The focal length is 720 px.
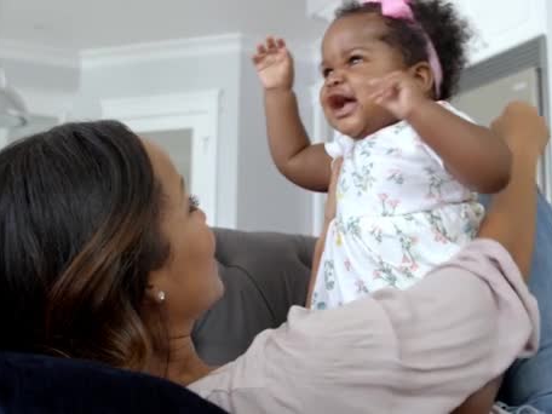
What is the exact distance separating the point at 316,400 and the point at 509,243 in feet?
0.96

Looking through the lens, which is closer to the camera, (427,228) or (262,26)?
(427,228)

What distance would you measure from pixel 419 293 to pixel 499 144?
303mm

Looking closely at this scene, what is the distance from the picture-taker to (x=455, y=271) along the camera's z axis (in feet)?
2.03

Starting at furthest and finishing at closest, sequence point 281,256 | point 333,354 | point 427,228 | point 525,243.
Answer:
point 281,256, point 427,228, point 525,243, point 333,354

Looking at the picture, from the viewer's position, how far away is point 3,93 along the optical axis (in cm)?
368

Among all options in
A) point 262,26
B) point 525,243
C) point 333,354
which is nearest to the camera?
point 333,354

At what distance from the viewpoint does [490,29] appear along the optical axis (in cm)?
280

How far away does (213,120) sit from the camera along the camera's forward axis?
492 cm

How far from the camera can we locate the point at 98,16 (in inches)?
180

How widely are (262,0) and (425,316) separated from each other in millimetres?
3992

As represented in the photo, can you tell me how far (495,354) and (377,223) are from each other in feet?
1.20

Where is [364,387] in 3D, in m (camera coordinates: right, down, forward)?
(0.07, 0.14, 0.55)

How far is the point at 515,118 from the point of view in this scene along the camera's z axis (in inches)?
36.1

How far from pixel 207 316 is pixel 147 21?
393cm

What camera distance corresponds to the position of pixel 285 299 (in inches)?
43.2

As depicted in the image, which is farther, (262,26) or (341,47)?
(262,26)

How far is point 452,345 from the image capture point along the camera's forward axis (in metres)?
0.57

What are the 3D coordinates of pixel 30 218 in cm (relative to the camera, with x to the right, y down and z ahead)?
(-21, 1, 61)

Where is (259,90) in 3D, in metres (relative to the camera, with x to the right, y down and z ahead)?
(-0.11, -0.80, 4.98)

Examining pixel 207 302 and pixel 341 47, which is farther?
pixel 341 47

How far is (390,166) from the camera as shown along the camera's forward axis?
96 cm

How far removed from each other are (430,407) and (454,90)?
2.32 feet
